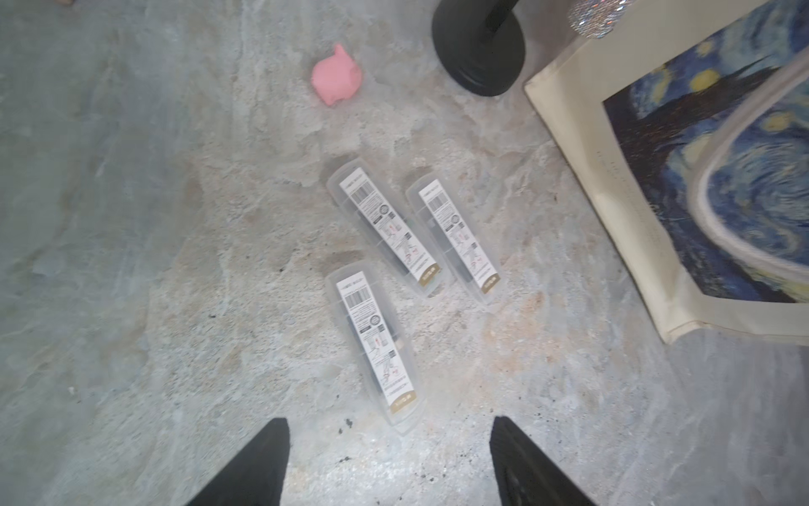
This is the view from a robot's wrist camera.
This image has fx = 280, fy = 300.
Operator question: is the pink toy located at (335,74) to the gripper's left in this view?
Yep.

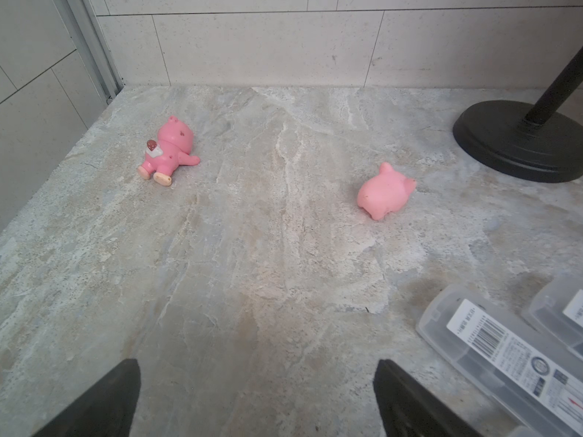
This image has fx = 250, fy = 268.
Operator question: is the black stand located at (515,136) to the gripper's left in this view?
Nope.

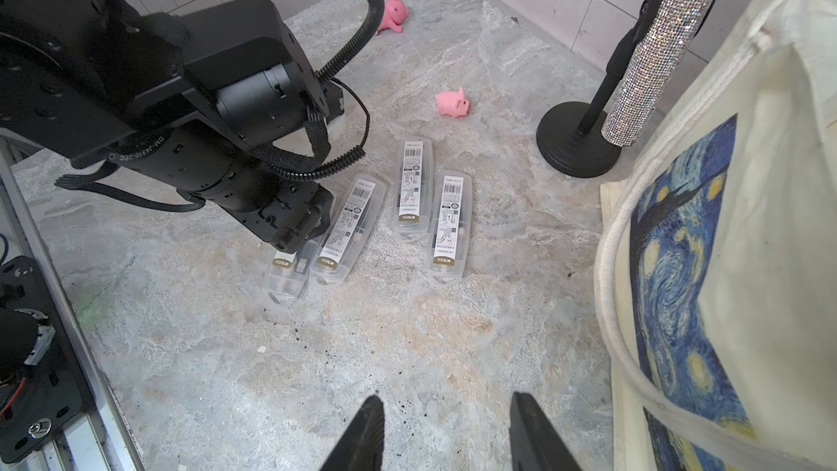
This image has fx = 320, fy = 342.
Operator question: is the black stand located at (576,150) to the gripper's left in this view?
Nope.

